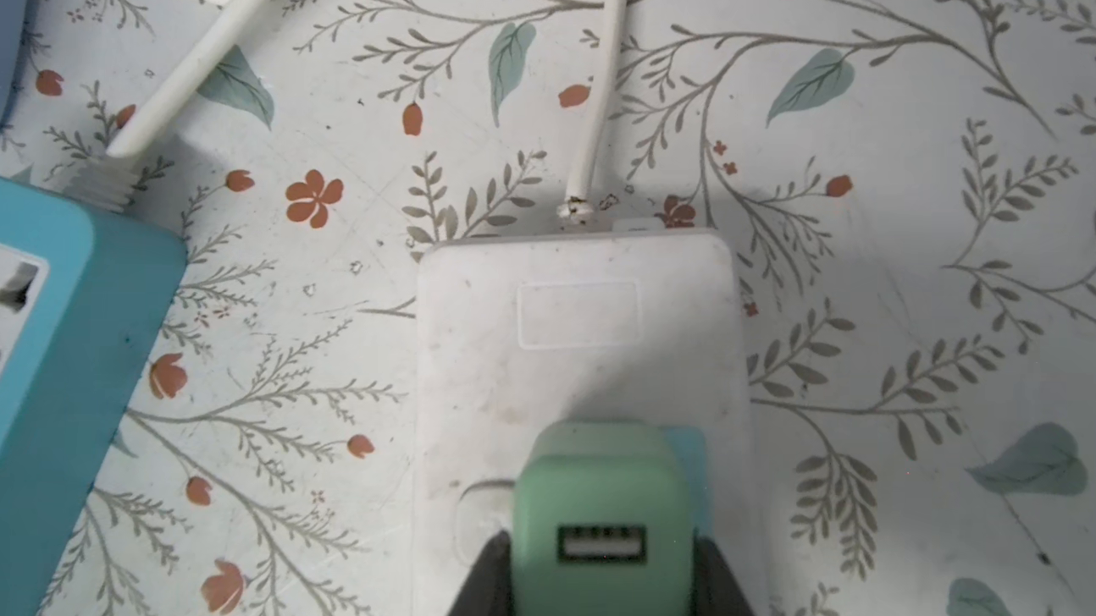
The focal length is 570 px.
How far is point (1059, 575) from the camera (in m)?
0.15
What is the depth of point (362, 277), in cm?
16.7
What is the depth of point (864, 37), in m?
0.18
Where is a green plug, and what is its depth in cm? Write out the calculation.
Pixel: (600, 481)
Edges: (511, 593), (692, 594)
Size in pixels = sqrt((692 - 511)^2 + (594 - 593)^2) = 181 px
Real size ≈ 2.5 cm
Distance = focal length * real size / size in pixels = 570 * 2.5 / 181 = 7.9 cm
